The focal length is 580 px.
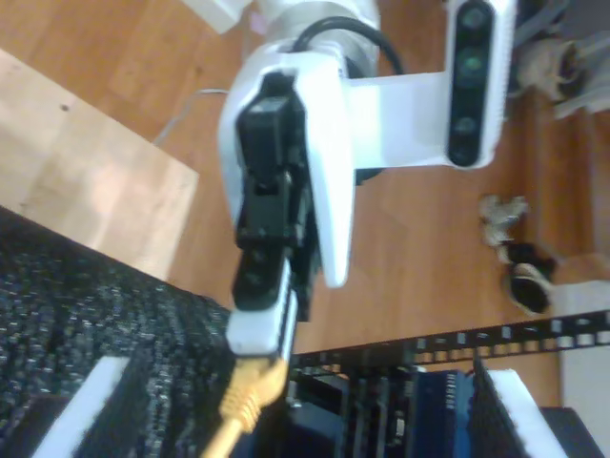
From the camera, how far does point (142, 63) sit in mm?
1711

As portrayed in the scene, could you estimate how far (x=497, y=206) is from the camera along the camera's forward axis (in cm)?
292.9

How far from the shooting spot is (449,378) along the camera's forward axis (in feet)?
1.76

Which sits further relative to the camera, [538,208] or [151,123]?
[538,208]

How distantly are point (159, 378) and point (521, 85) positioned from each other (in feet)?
11.09

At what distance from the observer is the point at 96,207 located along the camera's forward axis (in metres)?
0.65

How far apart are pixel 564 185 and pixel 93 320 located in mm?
2974

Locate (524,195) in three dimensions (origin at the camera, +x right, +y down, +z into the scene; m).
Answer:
(1.107, -0.165, 3.041)

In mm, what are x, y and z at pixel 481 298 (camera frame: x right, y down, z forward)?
(808, 340, 2777)

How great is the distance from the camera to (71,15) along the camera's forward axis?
1.57 meters

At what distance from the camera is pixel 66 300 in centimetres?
50.3

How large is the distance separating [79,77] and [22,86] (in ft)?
3.35

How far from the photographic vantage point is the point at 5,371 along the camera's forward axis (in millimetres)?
460

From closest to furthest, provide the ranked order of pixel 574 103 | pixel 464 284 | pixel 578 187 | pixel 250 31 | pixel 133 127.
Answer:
pixel 133 127, pixel 250 31, pixel 464 284, pixel 578 187, pixel 574 103

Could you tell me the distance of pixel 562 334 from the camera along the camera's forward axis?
0.49m

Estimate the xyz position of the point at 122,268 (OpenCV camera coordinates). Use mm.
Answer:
(-177, 39, 546)

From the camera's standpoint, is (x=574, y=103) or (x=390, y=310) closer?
(x=390, y=310)

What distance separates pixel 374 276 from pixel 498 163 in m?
1.37

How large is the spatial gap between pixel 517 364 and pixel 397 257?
907 mm

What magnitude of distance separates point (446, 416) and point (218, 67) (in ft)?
5.36

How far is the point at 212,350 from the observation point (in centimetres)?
60.4

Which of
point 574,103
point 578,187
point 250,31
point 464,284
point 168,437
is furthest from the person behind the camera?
point 574,103

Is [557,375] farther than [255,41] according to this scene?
Yes
